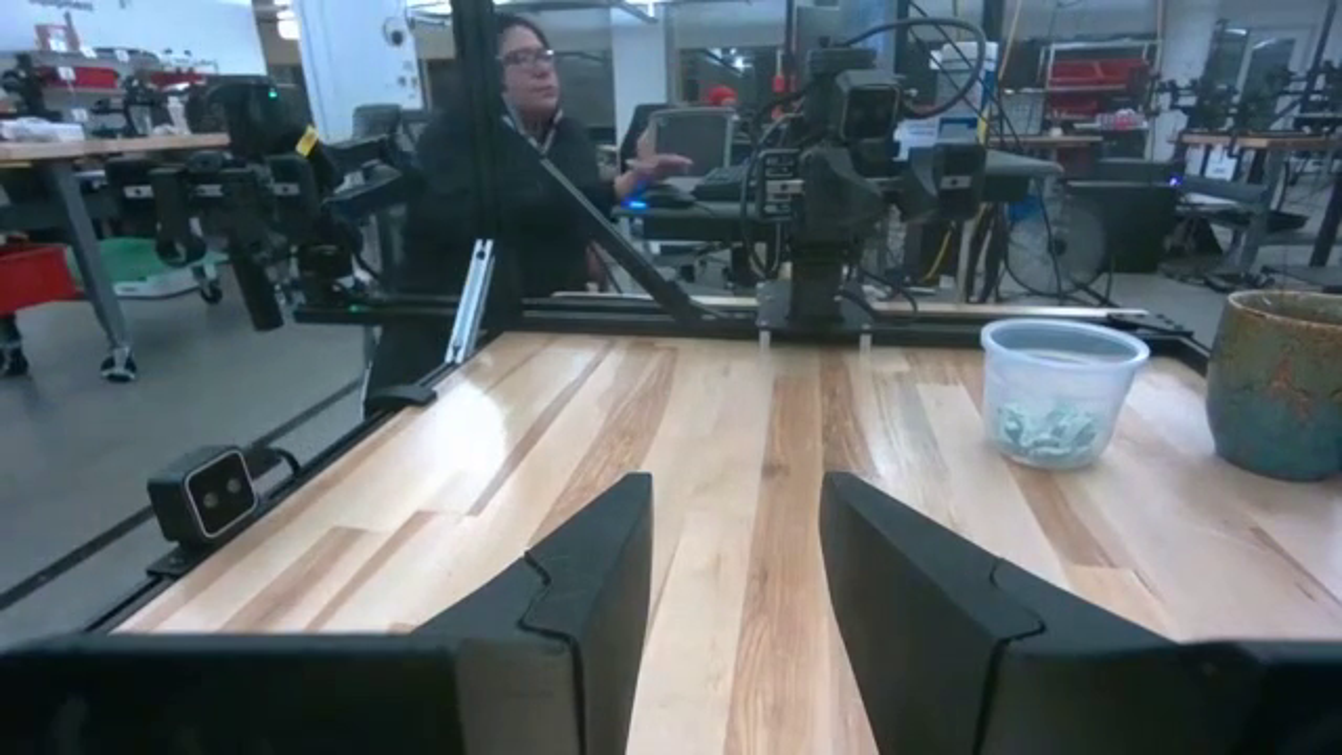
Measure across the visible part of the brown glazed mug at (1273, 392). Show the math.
True size: about 13.6 cm
Endpoints: (1273, 292), (1273, 477)
Size in pixels = 477 - 292 = 185 px
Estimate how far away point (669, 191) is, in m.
1.37
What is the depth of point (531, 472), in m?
0.50
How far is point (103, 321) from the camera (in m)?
2.96
